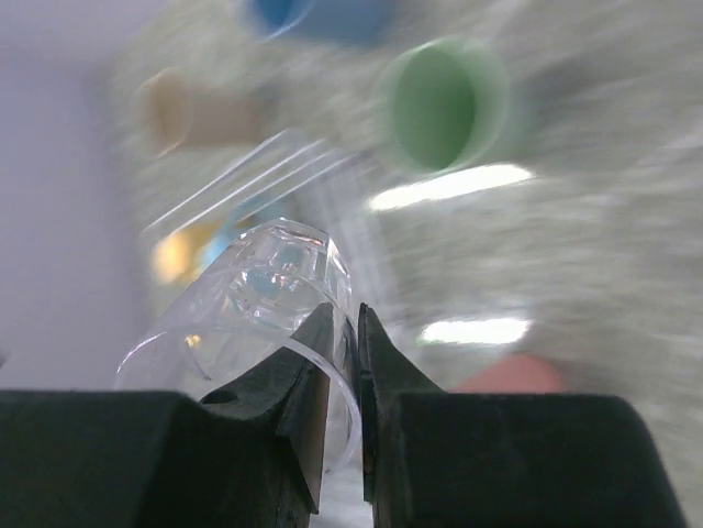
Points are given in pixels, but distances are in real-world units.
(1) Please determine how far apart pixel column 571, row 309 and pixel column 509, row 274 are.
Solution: 6.1 cm.
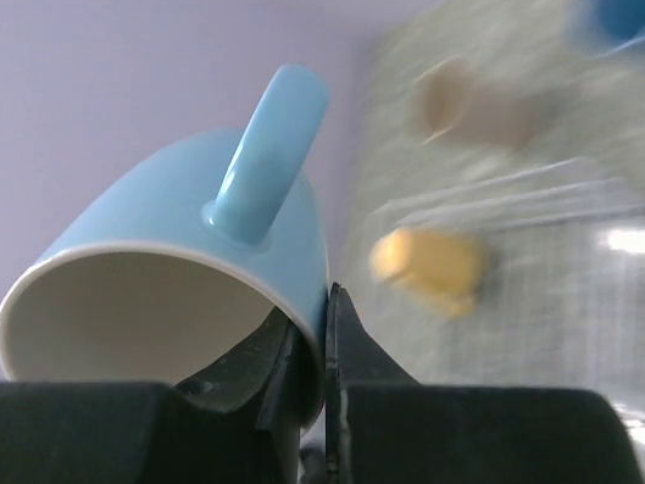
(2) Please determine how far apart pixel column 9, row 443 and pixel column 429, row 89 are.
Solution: 56.8 cm.
